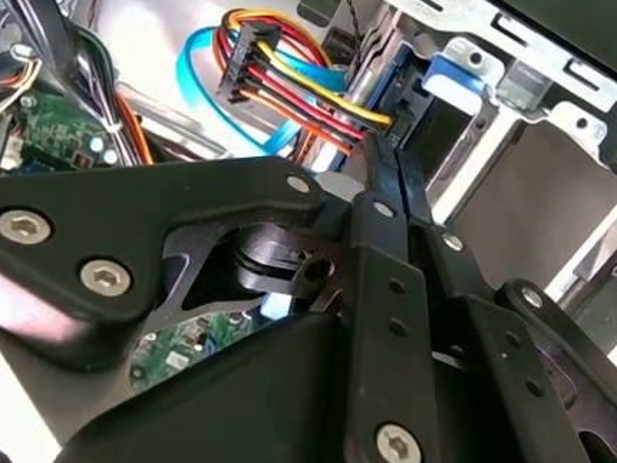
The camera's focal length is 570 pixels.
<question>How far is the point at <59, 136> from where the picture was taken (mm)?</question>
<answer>Approximately 325 mm.</answer>
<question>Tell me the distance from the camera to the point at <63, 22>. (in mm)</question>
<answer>Close to 197 mm.</answer>
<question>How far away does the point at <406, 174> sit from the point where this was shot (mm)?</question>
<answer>Close to 147 mm.</answer>
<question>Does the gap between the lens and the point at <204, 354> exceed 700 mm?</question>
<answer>No</answer>
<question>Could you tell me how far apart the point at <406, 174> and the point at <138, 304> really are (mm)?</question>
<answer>roughly 92 mm</answer>
